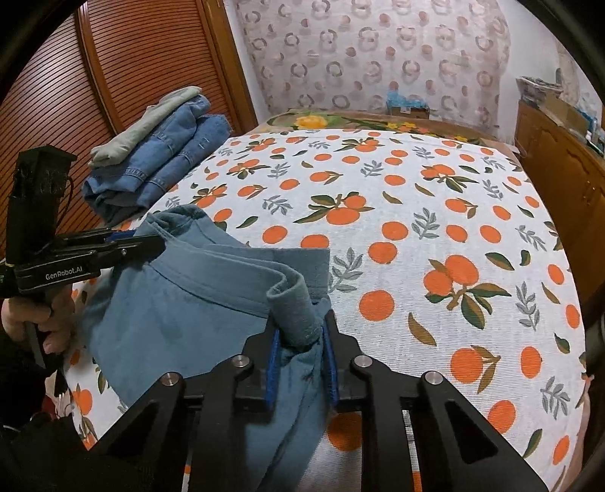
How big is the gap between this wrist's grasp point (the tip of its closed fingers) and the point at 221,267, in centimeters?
6.3

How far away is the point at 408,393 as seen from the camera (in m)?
0.06

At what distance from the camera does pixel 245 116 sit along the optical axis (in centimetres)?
138.4

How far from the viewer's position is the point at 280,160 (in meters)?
0.31

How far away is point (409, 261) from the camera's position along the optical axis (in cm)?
15.7

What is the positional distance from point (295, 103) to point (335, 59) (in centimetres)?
59.5

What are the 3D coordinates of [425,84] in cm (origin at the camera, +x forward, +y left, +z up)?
(126.6, -99.2, 137.7)

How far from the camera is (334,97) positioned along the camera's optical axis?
168.0 centimetres

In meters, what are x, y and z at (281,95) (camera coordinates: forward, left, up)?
(1.840, 0.183, 1.558)

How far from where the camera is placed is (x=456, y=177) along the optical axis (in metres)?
0.22

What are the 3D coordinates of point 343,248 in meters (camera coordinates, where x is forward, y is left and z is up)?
(0.178, -0.033, 0.008)

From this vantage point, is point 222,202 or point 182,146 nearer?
point 222,202

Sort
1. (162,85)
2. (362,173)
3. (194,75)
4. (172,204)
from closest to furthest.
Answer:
1. (362,173)
2. (172,204)
3. (162,85)
4. (194,75)

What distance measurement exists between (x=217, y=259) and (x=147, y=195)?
248 millimetres

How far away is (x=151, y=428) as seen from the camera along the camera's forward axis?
45mm

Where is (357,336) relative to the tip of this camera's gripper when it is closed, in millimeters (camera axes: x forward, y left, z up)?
(1, -33, -9)

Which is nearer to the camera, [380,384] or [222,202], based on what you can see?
[380,384]

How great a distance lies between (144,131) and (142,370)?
1.143 ft

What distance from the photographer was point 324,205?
22.0cm

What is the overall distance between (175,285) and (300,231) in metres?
0.11

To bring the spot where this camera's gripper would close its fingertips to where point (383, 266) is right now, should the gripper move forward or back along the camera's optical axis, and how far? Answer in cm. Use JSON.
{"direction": "forward", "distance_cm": 3.0}

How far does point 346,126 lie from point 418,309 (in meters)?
1.20

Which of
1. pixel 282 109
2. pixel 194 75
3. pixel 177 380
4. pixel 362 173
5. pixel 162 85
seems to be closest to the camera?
pixel 177 380

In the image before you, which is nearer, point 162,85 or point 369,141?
point 369,141

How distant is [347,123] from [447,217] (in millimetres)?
1155

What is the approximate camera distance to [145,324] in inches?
5.41

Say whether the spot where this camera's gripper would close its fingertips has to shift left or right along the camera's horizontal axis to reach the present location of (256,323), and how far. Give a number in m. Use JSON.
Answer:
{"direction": "left", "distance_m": 0.025}
